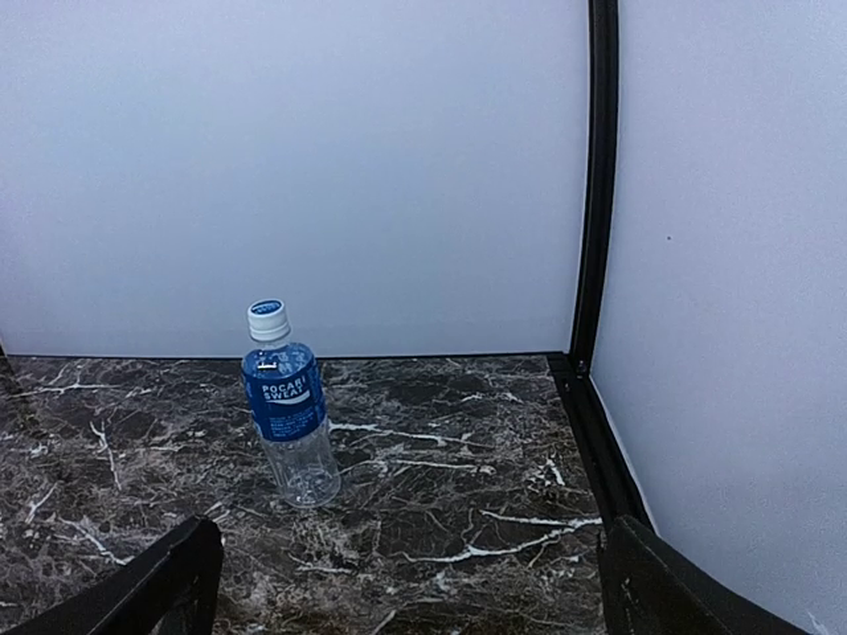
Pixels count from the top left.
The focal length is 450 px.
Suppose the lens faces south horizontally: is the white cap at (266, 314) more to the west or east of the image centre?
east
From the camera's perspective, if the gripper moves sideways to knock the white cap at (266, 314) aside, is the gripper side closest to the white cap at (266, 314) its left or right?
left
